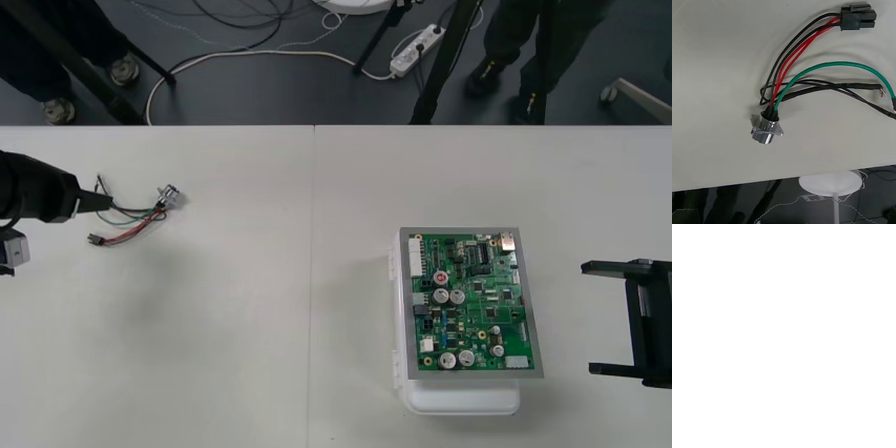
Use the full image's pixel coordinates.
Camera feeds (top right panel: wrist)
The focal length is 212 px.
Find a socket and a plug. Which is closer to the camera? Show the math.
Socket: at (765, 128), depth ~ 22.5 cm
Plug: at (857, 18), depth ~ 14.4 cm
Depths: 14.4 < 22.5
Closer to the camera: plug
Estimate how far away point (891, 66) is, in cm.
16.9
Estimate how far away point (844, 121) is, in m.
0.22
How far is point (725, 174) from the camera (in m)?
0.32
